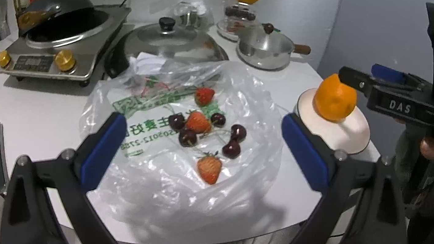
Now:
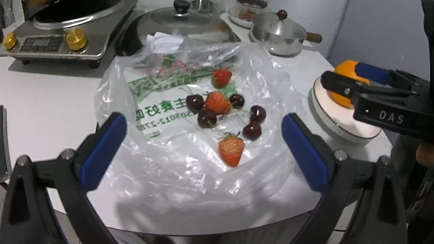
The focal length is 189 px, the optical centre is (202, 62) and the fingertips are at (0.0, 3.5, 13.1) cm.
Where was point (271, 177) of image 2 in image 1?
[247, 195]
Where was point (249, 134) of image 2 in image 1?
[228, 153]
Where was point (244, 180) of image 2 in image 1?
[218, 198]
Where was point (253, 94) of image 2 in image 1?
[235, 112]
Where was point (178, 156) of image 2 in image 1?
[154, 176]
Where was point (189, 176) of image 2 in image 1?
[164, 194]
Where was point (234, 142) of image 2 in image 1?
[211, 162]
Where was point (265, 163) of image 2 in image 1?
[243, 181]
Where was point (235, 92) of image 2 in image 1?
[217, 110]
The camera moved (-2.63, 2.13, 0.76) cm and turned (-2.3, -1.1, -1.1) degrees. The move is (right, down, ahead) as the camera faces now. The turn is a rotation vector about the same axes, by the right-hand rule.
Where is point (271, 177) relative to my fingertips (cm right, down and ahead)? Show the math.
In image 1: (247, 195)
Lens distortion: too large to triangulate
Depth by eye ≈ 19.0 cm
Right of the camera ≈ 8.5 cm
Down from the camera ≈ 14.3 cm
From the fingertips = (right, down, depth) - fingertips = (8.5, 14.3, 19.0) - (0.0, 3.5, 13.1) = (8.5, 10.8, 5.9) cm
Between the fingers? no
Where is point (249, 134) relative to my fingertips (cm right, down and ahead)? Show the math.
In image 1: (228, 153)
Lens distortion: too large to triangulate
Depth by eye ≈ 24.6 cm
Right of the camera ≈ 6.6 cm
Down from the camera ≈ 10.2 cm
From the fingertips = (right, down, depth) - fingertips = (6.6, 10.2, 24.6) - (0.0, 3.5, 13.1) = (6.6, 6.7, 11.5) cm
Between the fingers? no
